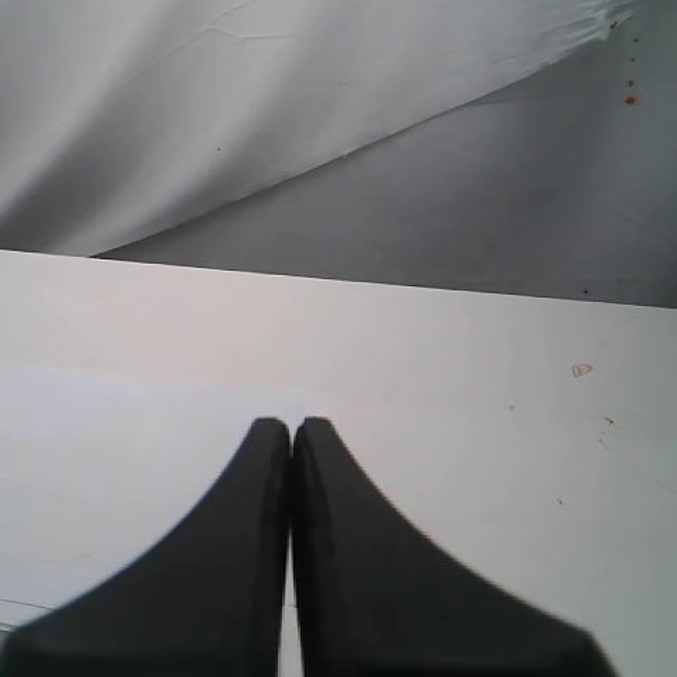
The paper at (x=14, y=483) left of the gripper?
yes
What is the depth gap between the gripper fingertips and the paper at (x=14, y=483), along the approach direction only?
about 27.4 centimetres
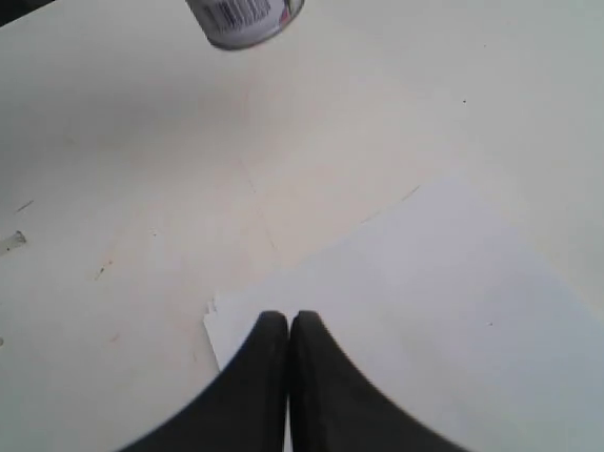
The can left of the gripper?
yes
What is the depth gap between the gripper fingertips and the paper at (x=454, y=317), along the approach direction only?
about 19.3 centimetres
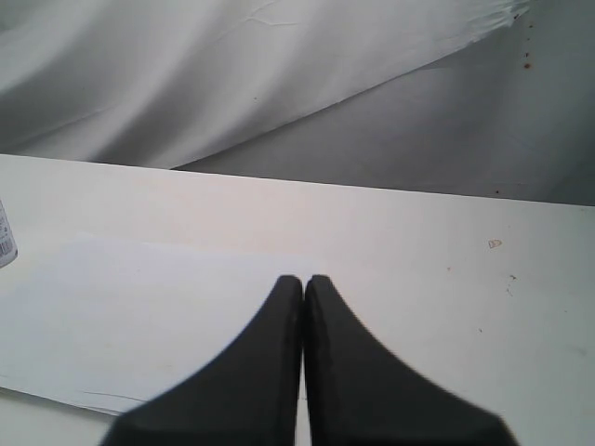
The paper at (x=116, y=320) left of the gripper?
yes
What is the depth gap between the gripper fingertips and the paper at (x=116, y=320), along the approach direction only?
about 27.1 centimetres
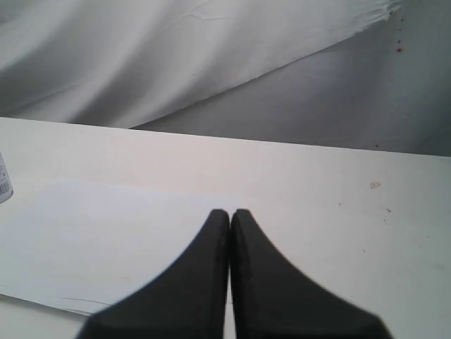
The paper at (x=91, y=241) left of the gripper?
yes
What is the depth gap between the gripper fingertips and the paper at (x=91, y=241), along the approach direction only?
about 27.3 centimetres
